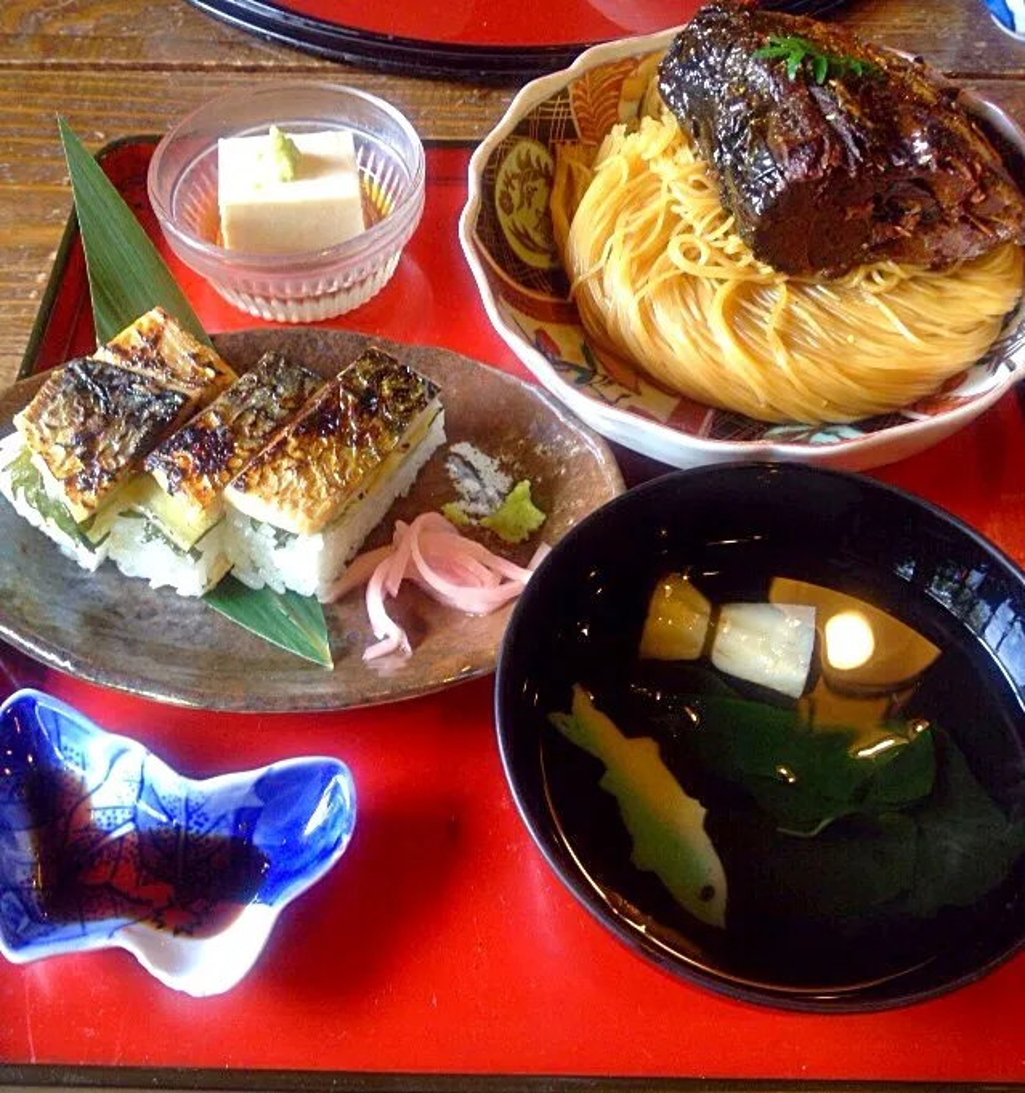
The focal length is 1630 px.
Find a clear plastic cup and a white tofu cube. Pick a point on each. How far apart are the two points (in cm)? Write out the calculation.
Clear plastic cup: at (292, 272), depth ≈ 49.1 cm
White tofu cube: at (289, 201), depth ≈ 49.6 cm
Offset across the image ≈ 2.2 cm
Depth offset = 49.6 - 49.1 = 0.5 cm
Distance = sqrt(offset across the image^2 + depth offset^2) = sqrt(2.2^2 + 0.5^2) = 2.3 cm
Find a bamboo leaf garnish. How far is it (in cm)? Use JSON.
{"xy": [116, 310], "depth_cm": 48.3}
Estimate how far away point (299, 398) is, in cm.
44.8
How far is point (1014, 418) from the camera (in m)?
0.483
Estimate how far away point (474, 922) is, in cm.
39.1
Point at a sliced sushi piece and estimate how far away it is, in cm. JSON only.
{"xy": [334, 475], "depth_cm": 42.9}
